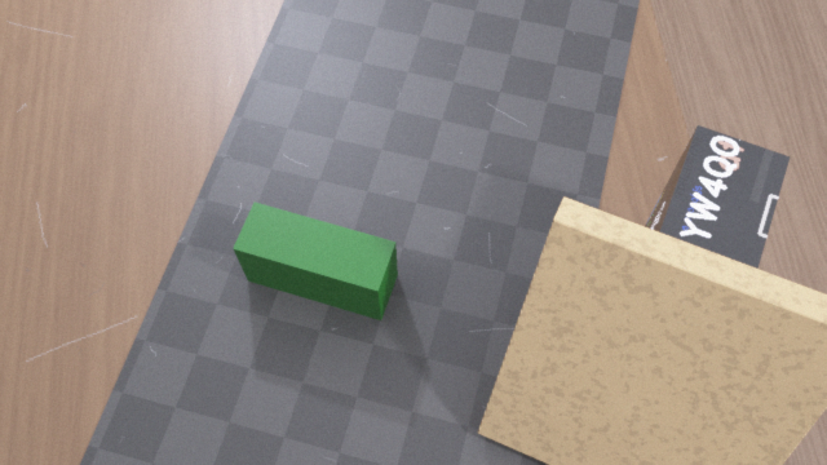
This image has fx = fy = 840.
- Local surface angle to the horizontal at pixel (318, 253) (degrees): 0°
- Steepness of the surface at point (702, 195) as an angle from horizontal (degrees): 0°
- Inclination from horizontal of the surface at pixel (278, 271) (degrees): 90°
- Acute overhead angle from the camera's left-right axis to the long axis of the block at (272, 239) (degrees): 18°
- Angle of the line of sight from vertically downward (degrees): 27°
